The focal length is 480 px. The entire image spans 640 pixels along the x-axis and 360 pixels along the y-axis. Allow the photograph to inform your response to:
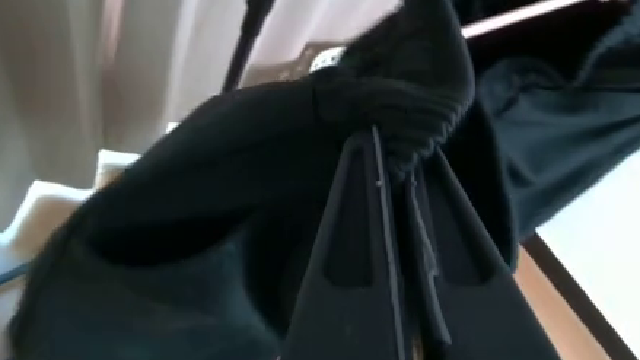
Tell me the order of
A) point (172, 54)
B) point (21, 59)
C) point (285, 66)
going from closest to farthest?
point (21, 59), point (172, 54), point (285, 66)

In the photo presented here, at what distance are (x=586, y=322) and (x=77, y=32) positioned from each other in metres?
1.644

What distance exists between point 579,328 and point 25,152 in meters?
1.655

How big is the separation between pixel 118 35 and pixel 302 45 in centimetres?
50.9

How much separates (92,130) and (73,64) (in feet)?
0.797

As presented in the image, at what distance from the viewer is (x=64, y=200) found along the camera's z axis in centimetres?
116.7

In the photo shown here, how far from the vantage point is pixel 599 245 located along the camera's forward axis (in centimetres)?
142.0

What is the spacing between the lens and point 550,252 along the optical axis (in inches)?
61.52

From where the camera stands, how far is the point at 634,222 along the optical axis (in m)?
1.307

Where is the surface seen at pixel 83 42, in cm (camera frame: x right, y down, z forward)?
(-37.9, -22.3, 78.5)

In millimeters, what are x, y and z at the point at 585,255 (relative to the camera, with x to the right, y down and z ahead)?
(857, 244, 1475)

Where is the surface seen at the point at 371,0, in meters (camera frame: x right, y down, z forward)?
(0.139, -0.485, 1.255)

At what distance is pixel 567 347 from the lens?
1488 mm

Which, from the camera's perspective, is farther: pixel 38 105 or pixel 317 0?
pixel 317 0

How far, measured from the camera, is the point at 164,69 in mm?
963

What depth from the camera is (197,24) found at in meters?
0.919

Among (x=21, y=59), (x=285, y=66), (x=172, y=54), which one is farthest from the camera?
(x=285, y=66)

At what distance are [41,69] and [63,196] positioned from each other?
1.522 ft

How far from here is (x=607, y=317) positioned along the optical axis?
146.8cm

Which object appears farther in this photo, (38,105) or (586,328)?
(586,328)

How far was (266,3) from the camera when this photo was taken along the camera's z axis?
1.987 ft

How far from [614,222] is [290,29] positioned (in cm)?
108.7
